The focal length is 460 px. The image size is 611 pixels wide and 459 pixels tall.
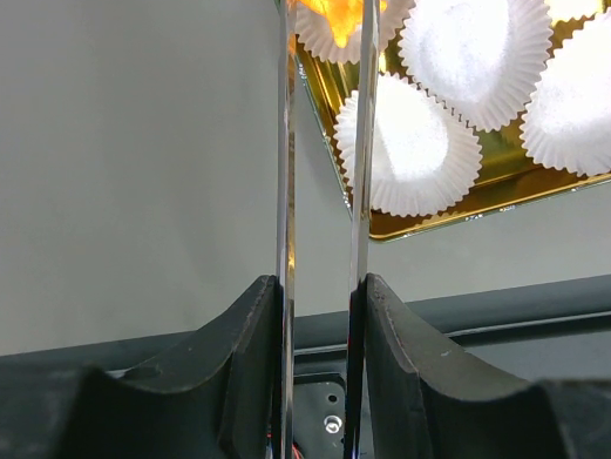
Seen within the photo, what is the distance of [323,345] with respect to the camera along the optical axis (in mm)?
336

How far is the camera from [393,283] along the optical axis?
0.306 metres

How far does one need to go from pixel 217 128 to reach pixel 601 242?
246 millimetres

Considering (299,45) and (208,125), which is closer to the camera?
(299,45)

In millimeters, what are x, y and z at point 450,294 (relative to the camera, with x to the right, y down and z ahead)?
(97, 43, 303)

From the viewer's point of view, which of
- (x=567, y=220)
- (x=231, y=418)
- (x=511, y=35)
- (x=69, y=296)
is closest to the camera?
(x=231, y=418)

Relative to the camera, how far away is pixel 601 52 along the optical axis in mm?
206

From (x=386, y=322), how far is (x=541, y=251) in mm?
222

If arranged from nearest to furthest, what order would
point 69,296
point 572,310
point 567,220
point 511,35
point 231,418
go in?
point 231,418 → point 511,35 → point 567,220 → point 572,310 → point 69,296

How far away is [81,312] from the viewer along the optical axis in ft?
1.181

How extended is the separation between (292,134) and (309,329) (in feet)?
0.465

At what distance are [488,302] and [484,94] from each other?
0.145 metres

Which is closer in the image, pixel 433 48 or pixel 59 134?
pixel 433 48

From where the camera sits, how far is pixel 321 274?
12.30 inches

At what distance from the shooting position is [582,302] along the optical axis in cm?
29.3

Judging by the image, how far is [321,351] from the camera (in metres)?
0.338

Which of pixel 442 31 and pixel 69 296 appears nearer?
pixel 442 31

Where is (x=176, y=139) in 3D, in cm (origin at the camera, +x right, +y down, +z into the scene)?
(-8.2, -5.8, 29.4)

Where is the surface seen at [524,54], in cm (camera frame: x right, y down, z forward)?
(10.5, -8.3, 21.4)

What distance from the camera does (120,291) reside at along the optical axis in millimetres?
346

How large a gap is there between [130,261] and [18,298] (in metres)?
0.110

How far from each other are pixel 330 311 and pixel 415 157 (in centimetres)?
13.3

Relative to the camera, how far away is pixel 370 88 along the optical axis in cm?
22.4
